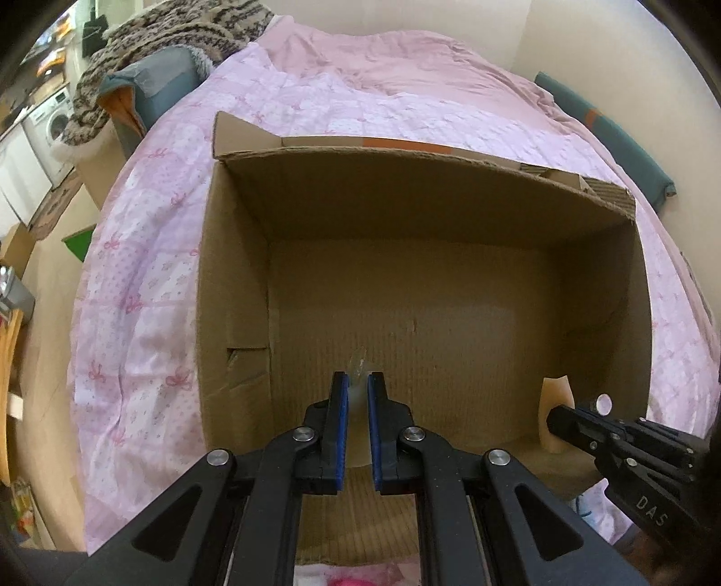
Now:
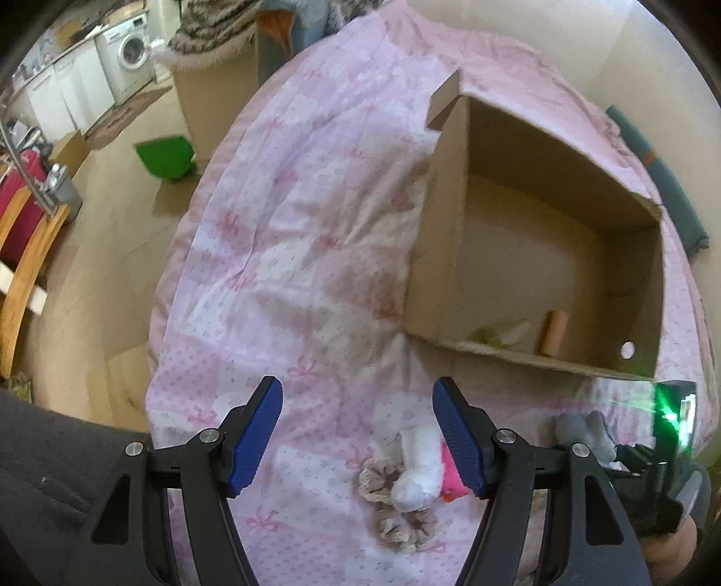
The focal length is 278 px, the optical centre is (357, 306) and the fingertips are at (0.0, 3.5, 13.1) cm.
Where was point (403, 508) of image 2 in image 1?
out of view
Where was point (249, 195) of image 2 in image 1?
[102, 339]
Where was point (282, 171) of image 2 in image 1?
[131, 295]
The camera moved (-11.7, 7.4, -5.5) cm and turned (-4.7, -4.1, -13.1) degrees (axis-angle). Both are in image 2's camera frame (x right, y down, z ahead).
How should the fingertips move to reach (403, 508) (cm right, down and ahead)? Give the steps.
In image 1: out of view, so can't triangulate
Depth by eye ≈ 14.5 cm
Right of the camera ≈ 3.0 cm
Down from the camera ≈ 13.2 cm
From the fingertips = (right, down, depth) - fingertips = (3.0, 13.2, 14.5) - (0.0, 3.5, 13.1) = (3.0, 9.7, 1.4) cm
Between the fingers? no
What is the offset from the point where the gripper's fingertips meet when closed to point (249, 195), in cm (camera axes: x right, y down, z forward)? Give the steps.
In image 1: (102, 339)
Lens distortion: too large to triangulate
Depth by eye ≈ 25.0 cm
Right of the camera ≈ -10.9 cm
Down from the camera ≈ -11.2 cm
From the fingertips = (right, down, depth) - fingertips = (-10.9, -11.2, 25.0) - (0.0, 3.5, 13.1) = (-10.9, -14.7, 11.9) cm
Between the fingers? no
